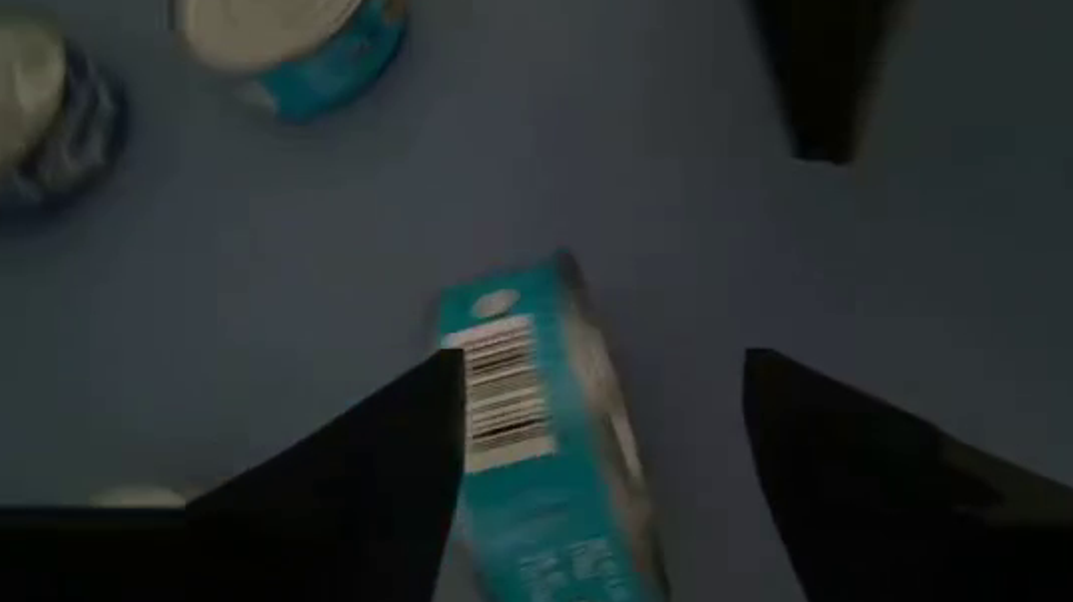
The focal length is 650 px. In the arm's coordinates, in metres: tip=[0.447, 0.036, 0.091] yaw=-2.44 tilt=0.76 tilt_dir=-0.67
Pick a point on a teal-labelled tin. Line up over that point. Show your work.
Teal-labelled tin: at (547, 533)
Going straight down, the gripper lands at: (609, 389)
Gap right in the picture ≈ -0.013 m
Gap up in the picture ≈ -0.024 m
Picture right, in the arm's axes = (cos(yaw), sin(yaw)) = (cos(-2.44), sin(-2.44)) = (-0.764, -0.645)
Picture up, in the arm's axes = (-sin(yaw), cos(yaw)) = (0.645, -0.764)
Move = gap right * picture right + gap up * picture up = -0.013 * (-0.764, -0.645) + (-0.024) * (0.645, -0.764) = (-0.006, 0.027) m
Goal = tip + move = (0.447, 0.036) + (-0.006, 0.027) = (0.441, 0.063) m
Distance to move = sqrt((-0.006)^2 + 0.027^2) = 0.028 m
Lined up to begin with (within 0.02 m)? 0.028 >= 0.02, so no
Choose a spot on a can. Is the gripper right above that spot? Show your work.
Can: at (10, 104)
Going straight down, the gripper lands at: (609, 389)
Gap right in the picture ≈ -0.229 m
Gap up in the picture ≈ 0.127 m
Picture right, in the arm's axes = (cos(yaw), sin(yaw)) = (cos(-2.44), sin(-2.44)) = (-0.764, -0.645)
Picture up, in the arm's axes = (-sin(yaw), cos(yaw)) = (0.645, -0.764)
Move = gap right * picture right + gap up * picture up = -0.229 * (-0.764, -0.645) + 0.127 * (0.645, -0.764) = (0.257, 0.051) m
Goal = tip + move = (0.447, 0.036) + (0.257, 0.051) = (0.704, 0.087) m
Distance to move = sqrt(0.257^2 + 0.051^2) = 0.262 m
Lined up (within 0.02 m)? 0.262 >= 0.02, so no
